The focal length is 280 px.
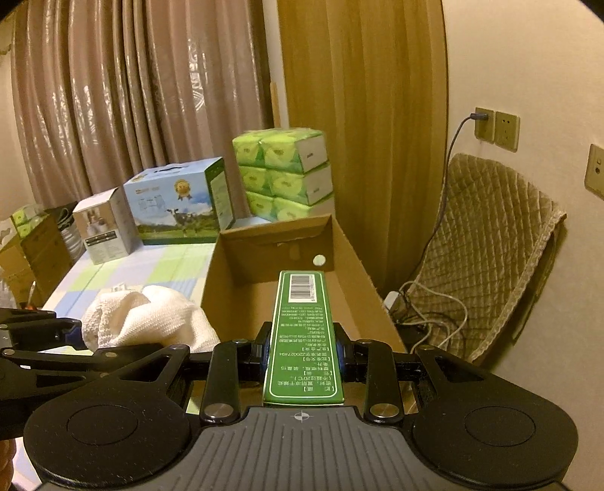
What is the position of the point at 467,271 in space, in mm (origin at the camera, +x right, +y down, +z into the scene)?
(454, 28, 678)

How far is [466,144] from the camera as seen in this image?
680 millimetres

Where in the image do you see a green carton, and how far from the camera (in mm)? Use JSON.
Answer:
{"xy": [302, 336], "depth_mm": 106}

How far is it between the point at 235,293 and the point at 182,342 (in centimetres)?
37.0

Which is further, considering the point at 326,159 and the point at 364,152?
the point at 364,152

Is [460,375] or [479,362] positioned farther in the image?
[479,362]

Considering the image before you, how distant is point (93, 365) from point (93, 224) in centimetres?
73.1

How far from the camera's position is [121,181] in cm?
145.2

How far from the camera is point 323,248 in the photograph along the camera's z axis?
0.546 meters

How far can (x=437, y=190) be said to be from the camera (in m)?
0.866

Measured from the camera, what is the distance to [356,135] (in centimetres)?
73.9

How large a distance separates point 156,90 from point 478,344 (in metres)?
1.825

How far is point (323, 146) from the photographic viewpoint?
2.042ft

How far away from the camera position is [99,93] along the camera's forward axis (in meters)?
1.116

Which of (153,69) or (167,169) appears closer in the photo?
(167,169)

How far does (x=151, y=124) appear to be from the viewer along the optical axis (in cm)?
128.5

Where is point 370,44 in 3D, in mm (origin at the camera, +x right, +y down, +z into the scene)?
(189, -595, 590)

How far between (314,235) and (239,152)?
375 millimetres
